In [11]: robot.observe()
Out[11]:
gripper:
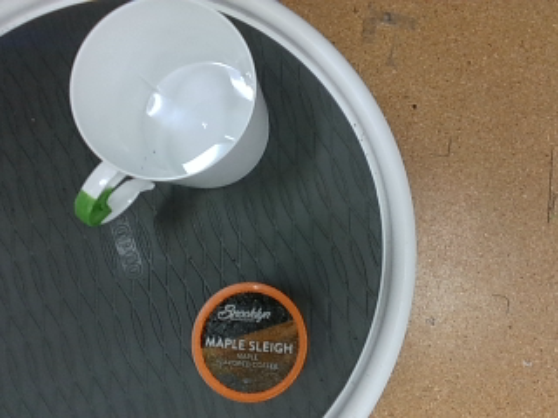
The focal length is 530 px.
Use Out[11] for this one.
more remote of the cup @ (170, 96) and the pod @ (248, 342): the cup
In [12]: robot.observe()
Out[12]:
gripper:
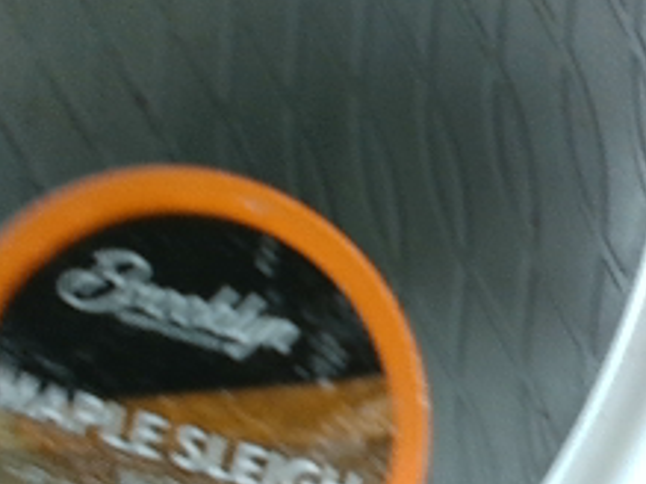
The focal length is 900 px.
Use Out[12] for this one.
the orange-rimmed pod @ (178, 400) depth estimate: 9.0 cm
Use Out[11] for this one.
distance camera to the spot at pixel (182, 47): 25.4 cm
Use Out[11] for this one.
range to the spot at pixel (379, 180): 27.4 cm
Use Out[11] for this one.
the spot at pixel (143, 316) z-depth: 28.2 cm
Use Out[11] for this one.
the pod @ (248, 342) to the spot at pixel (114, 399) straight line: 9.7 cm
